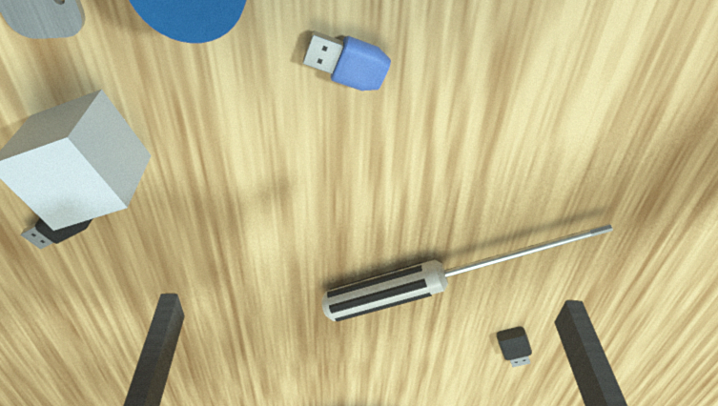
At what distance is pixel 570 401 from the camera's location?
382 millimetres

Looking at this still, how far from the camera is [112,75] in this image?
0.192 metres

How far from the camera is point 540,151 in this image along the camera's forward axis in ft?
0.742

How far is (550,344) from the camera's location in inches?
12.97

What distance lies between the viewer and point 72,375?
1.082ft

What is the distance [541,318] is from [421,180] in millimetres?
139

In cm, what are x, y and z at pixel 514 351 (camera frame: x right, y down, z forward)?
(9.8, 9.3, 31.9)

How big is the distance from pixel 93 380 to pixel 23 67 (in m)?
0.234

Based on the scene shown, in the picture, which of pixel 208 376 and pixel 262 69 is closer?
pixel 262 69

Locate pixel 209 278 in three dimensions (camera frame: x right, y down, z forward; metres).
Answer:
(-0.083, 0.042, 0.272)

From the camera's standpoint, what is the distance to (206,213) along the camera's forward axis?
24.1 cm

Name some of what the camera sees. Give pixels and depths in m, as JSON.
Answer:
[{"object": "block", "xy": [73, 161], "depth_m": 0.176}, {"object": "key", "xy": [26, 2], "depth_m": 0.169}, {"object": "plug", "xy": [348, 61], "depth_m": 0.182}, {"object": "screwdriver", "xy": [420, 280], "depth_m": 0.259}, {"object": "USB stick", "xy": [47, 235], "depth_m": 0.232}]

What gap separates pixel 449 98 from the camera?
0.677ft

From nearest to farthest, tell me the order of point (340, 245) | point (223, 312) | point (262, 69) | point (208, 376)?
point (262, 69)
point (340, 245)
point (223, 312)
point (208, 376)

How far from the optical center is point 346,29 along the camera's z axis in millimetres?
185

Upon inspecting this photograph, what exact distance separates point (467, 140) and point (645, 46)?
0.246 feet

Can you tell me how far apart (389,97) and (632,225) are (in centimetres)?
14.9
